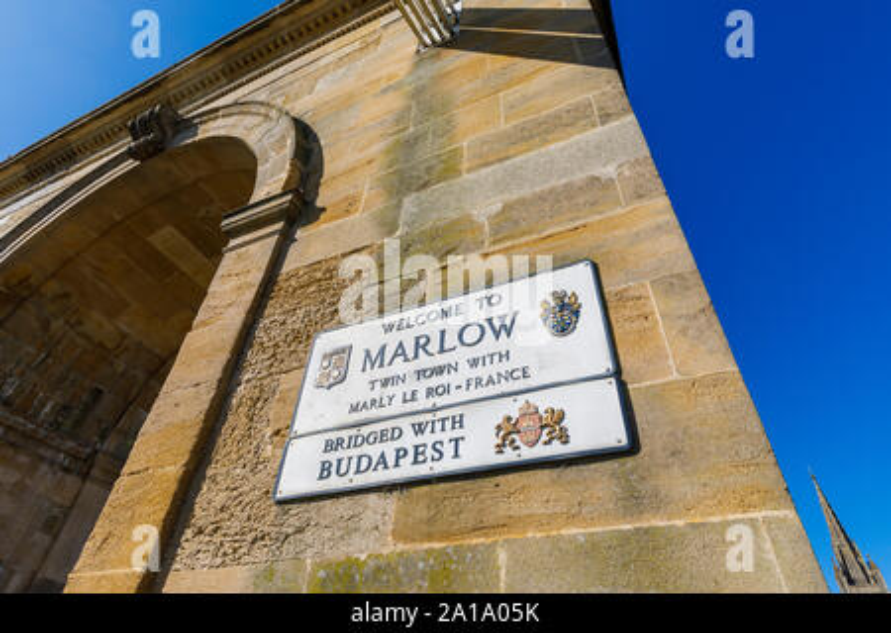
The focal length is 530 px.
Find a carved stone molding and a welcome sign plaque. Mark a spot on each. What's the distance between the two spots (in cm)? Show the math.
Carved stone molding: pixel (262, 214), depth: about 262.3 cm
Welcome sign plaque: pixel (458, 388), depth: about 148.9 cm
Gap in the image plane: about 117.2 cm
Depth gap = 262.3 - 148.9 = 113.4 cm
Straight-line distance = sqrt(gap in the image plane^2 + depth gap^2) = sqrt(117.2^2 + 113.4^2) = 163.1 cm
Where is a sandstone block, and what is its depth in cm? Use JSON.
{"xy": [410, 572], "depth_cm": 126.6}
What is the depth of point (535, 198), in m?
1.930
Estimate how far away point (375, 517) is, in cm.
138.8
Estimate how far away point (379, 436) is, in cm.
150.9
